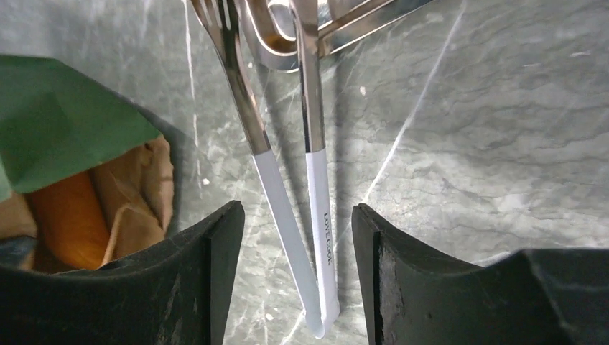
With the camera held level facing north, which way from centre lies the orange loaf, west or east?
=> West
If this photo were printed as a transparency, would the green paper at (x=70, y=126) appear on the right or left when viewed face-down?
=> Right
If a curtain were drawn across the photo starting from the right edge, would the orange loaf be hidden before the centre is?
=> No
